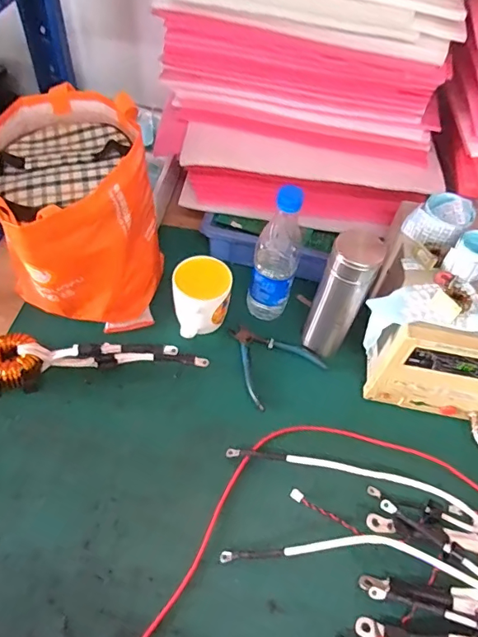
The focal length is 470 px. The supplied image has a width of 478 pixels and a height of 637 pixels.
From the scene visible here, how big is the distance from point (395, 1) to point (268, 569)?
0.695 metres

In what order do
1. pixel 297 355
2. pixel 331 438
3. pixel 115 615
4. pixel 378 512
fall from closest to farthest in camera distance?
pixel 115 615
pixel 378 512
pixel 331 438
pixel 297 355

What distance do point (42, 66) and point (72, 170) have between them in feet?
1.761

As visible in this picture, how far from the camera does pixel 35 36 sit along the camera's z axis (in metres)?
0.898

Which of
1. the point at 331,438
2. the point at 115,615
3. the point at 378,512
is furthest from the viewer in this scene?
the point at 331,438

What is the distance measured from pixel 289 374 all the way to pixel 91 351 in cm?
28.0

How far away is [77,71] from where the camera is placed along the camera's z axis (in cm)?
101.7

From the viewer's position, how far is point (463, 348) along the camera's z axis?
0.549 m

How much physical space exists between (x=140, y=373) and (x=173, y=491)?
171 mm

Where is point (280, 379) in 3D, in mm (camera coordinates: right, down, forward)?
(60, 88, 679)

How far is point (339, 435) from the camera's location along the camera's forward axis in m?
0.644

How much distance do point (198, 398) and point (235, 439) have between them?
7.8 centimetres

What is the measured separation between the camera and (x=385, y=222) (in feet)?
2.493

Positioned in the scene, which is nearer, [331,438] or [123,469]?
[123,469]

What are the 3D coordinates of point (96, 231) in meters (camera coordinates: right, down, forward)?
(-0.173, -0.105, 0.569)

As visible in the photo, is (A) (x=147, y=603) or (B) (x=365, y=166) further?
(B) (x=365, y=166)

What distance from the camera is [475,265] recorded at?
1.894ft

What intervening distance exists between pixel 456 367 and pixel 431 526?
0.193 m

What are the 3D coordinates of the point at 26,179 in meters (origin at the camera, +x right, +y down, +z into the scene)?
(-0.254, -0.166, 0.564)

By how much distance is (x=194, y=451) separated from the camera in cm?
60.5

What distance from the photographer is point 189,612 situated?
1.650 feet

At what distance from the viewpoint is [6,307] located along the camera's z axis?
713 millimetres
